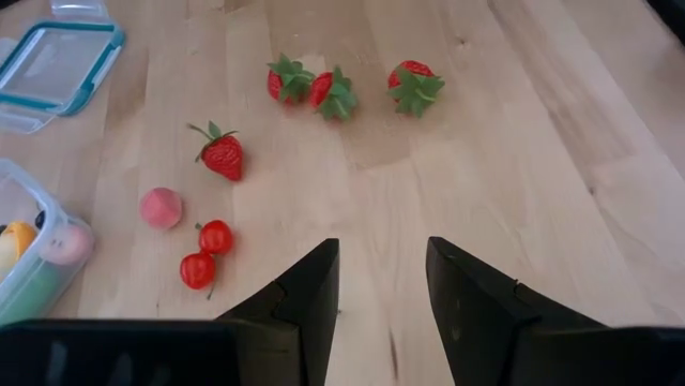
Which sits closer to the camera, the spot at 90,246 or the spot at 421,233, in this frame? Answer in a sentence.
The nearer one is the spot at 421,233.
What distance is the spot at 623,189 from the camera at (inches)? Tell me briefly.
8.0 inches or so.
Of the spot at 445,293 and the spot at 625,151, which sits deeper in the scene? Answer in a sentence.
The spot at 625,151, it's more distant.
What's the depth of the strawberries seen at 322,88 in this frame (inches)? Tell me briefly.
Looks like 10.0 inches.
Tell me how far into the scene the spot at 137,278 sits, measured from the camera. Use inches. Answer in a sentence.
The depth is 10.5 inches.
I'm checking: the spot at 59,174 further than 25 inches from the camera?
no
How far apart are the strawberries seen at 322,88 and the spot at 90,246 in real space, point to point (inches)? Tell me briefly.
About 9.1 inches apart.
